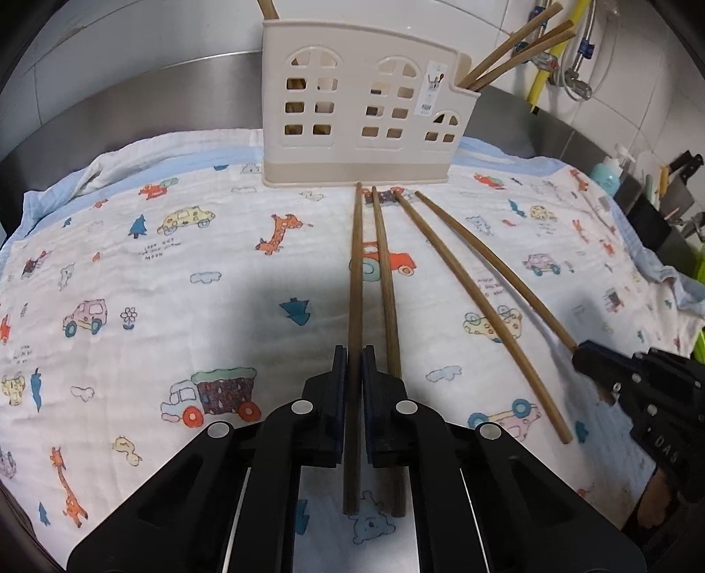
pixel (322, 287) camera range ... 160 mm
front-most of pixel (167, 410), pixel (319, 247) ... Pixel (167, 410)
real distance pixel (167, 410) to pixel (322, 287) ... 112 mm
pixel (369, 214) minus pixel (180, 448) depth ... 119 mm
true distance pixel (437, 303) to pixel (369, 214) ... 89 mm
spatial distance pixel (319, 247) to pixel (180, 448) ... 147 mm
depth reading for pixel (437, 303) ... 165 mm
